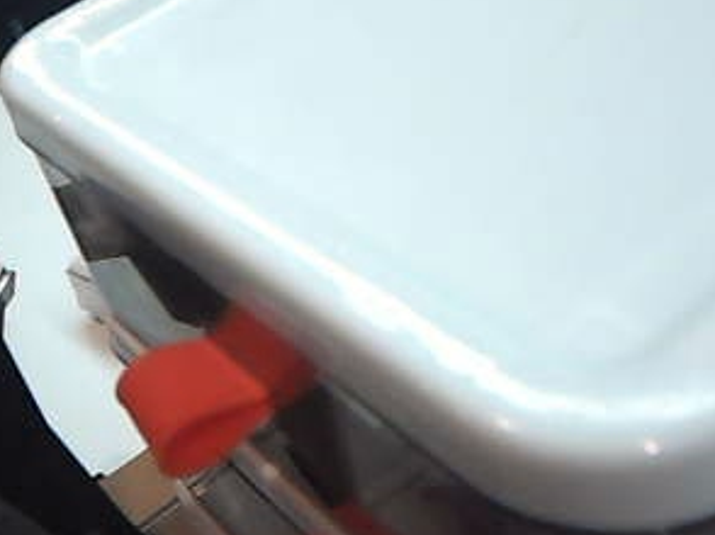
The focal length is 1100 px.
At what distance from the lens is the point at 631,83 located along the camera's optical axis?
0.460 ft

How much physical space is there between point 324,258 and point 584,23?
0.182ft

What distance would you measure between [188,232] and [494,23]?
0.054 metres

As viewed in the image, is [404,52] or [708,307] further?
[404,52]

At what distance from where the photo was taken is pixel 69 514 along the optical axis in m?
0.210

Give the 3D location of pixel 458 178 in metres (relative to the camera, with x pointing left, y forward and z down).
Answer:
(-0.012, 0.132, -0.010)

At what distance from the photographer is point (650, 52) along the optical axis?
0.474 ft

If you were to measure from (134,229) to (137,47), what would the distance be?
3.4 cm

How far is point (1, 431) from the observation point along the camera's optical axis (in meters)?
0.200

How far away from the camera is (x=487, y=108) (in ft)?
0.465

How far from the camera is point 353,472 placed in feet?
0.478

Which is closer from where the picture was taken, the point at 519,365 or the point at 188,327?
the point at 519,365

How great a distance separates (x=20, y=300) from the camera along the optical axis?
21.30 inches

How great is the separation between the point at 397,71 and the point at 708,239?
0.053 m

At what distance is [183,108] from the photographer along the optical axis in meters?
0.155

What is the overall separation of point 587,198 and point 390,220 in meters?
0.022

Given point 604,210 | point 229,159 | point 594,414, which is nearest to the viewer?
point 594,414

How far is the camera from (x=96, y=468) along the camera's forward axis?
1.462 feet

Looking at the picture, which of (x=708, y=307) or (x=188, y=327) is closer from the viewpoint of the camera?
(x=708, y=307)

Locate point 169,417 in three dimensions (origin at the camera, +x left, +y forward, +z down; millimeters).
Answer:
(24, 142, 19)

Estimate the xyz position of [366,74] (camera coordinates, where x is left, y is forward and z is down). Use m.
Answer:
(-0.001, 0.153, -0.027)

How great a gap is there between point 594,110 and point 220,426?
0.201 ft

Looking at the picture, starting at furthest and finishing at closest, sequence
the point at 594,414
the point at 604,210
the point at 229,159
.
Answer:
1. the point at 229,159
2. the point at 604,210
3. the point at 594,414
